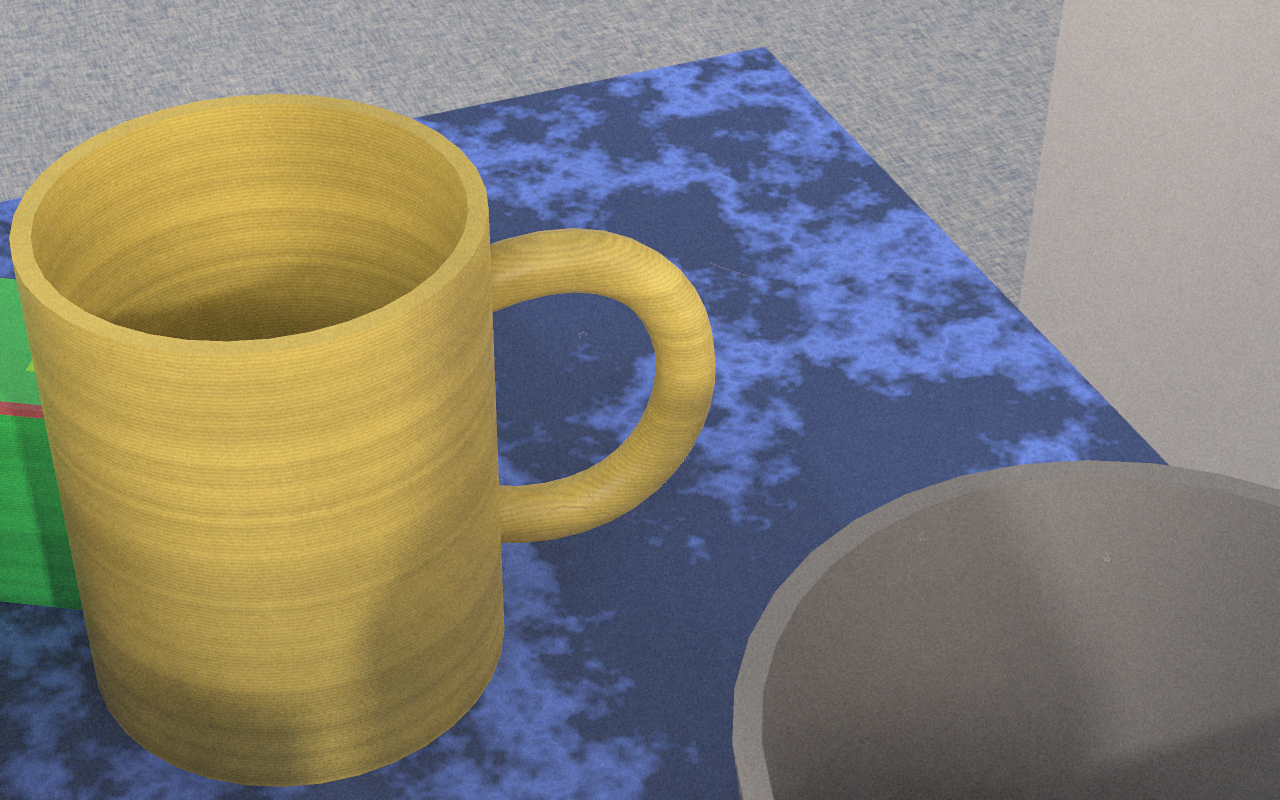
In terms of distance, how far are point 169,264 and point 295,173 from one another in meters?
0.026

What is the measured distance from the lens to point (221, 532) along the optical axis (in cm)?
31.1

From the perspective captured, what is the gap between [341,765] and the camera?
344 mm

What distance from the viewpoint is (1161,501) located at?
255 millimetres

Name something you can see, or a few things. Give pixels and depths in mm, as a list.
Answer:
- mug [317,459]: 306 mm

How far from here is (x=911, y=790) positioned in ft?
0.886

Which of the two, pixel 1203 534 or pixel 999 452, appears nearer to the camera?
pixel 1203 534

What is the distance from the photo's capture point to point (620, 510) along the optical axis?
14.32 inches

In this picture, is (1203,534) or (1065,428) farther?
(1065,428)

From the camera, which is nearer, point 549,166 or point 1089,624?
point 1089,624

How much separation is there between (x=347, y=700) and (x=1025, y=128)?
1594mm

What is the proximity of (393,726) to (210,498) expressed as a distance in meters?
0.057

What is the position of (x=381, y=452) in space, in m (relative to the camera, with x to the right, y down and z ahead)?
(-0.037, 0.008, 0.311)

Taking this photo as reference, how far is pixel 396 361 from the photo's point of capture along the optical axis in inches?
11.94

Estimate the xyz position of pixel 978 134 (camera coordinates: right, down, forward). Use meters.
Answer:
(0.289, -0.227, 1.850)

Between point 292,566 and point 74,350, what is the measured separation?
45 millimetres

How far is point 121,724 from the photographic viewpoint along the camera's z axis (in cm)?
35.3

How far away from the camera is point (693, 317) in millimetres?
343
